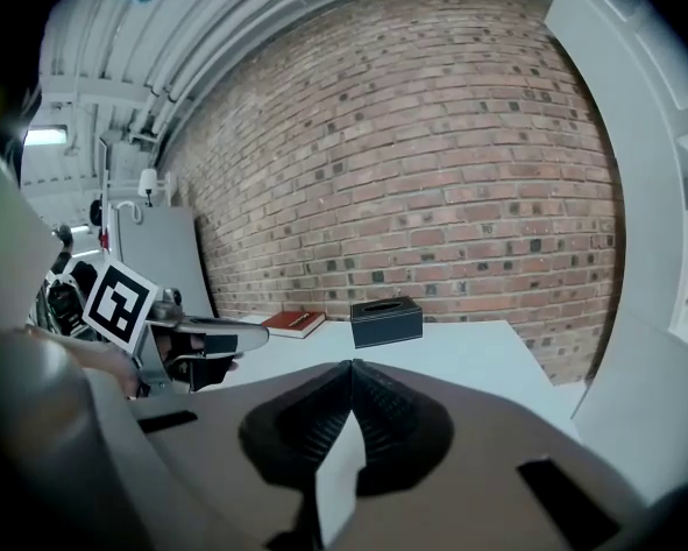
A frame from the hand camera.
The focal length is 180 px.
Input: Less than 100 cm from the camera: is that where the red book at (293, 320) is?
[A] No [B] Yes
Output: B
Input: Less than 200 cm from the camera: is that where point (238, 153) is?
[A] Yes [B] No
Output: A
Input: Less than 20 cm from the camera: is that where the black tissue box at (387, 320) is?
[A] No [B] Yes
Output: A
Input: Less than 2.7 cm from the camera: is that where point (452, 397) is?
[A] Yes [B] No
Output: B
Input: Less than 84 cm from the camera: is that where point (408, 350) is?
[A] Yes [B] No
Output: A
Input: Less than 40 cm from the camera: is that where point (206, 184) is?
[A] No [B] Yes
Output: A
